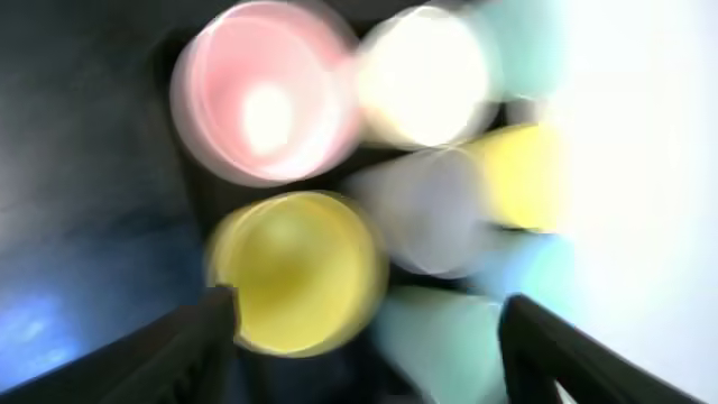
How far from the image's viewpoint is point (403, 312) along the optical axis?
29.0cm

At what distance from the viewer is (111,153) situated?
21.4 cm

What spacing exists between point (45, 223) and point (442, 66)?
0.902 ft

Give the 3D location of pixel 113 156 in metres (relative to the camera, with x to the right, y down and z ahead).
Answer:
(-0.141, -0.028, 0.215)

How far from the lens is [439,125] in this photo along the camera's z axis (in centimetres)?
27.3

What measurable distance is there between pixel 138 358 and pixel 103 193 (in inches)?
7.06

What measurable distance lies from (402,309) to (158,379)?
0.786 feet

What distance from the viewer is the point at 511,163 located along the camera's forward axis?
1.000 feet

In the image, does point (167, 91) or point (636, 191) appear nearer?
point (167, 91)

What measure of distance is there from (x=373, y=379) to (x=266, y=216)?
7.97 inches

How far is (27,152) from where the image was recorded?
0.633 feet

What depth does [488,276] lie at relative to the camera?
12.30 inches

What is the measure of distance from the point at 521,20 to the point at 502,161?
16.2 cm

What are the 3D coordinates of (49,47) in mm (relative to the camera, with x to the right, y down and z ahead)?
(-166, -86, 199)

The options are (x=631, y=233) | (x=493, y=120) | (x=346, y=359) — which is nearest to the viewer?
(x=346, y=359)

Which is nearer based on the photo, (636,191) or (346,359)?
(346,359)

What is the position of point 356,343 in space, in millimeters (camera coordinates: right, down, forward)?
(4, 119, 306)

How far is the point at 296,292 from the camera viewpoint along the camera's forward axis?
20.0 centimetres

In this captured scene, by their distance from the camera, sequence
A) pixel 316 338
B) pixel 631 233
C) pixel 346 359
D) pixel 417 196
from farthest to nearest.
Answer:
1. pixel 631 233
2. pixel 346 359
3. pixel 417 196
4. pixel 316 338

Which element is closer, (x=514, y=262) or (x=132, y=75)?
(x=132, y=75)

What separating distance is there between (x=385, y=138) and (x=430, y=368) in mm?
172

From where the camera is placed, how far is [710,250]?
44.8 centimetres

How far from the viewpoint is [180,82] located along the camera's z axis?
23.7 centimetres
